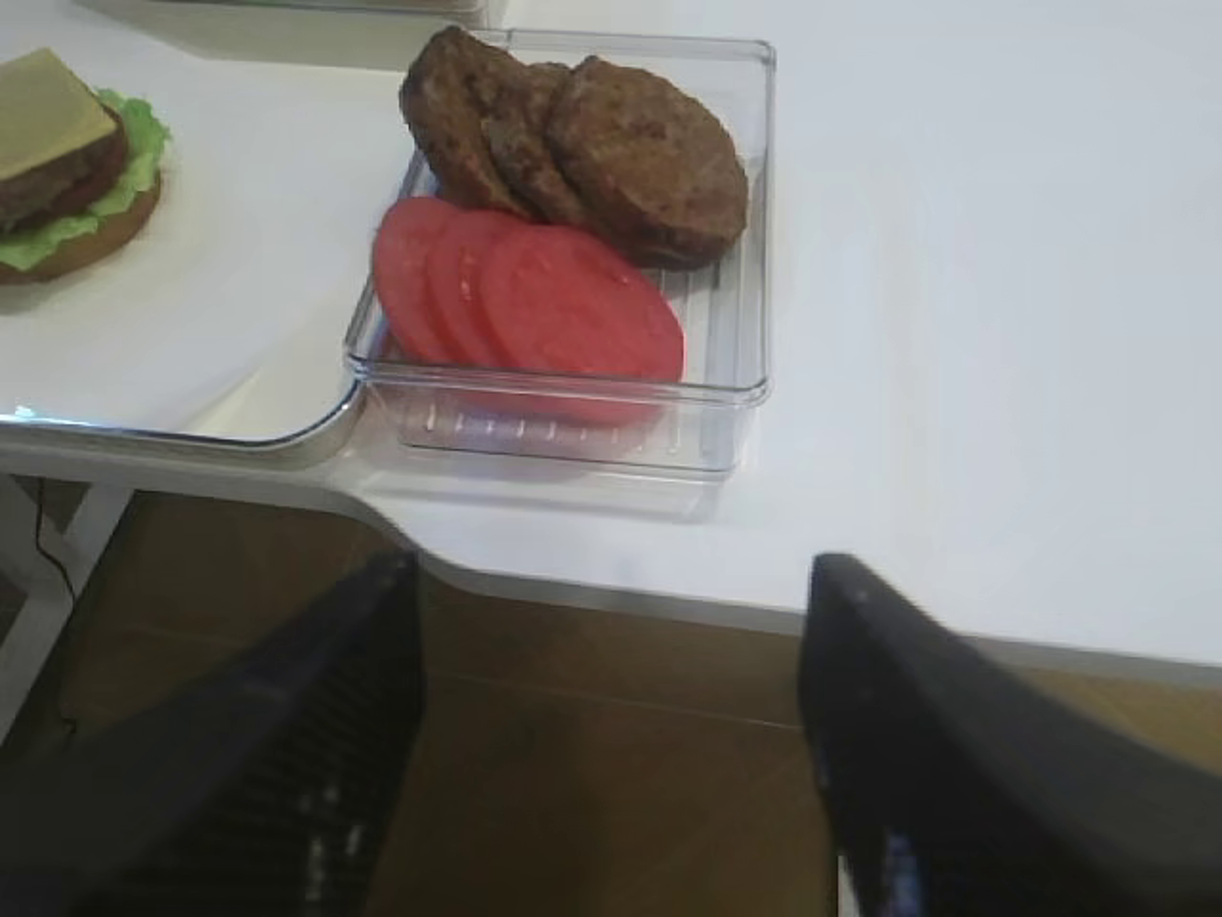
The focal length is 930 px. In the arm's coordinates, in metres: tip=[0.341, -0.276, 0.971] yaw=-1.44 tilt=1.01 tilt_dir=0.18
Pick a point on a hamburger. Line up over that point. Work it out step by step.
Hamburger: at (67, 161)
Going straight down, the gripper lands at: (648, 872)
Gap right in the picture ≈ -0.215 m
Gap up in the picture ≈ 0.240 m
Picture right, in the arm's axes = (cos(yaw), sin(yaw)) = (cos(-1.44), sin(-1.44)) = (0.130, -0.991)
Picture up, in the arm's axes = (-sin(yaw), cos(yaw)) = (0.991, 0.130)
Move = gap right * picture right + gap up * picture up = -0.215 * (0.130, -0.991) + 0.240 * (0.991, 0.130) = (0.210, 0.244) m
Target = tip + move = (0.341, -0.276) + (0.210, 0.244) = (0.551, -0.032) m
Length of the move = sqrt(0.210^2 + 0.244^2) = 0.322 m
Lined up already (within 0.02 m)? 0.322 >= 0.02, so no
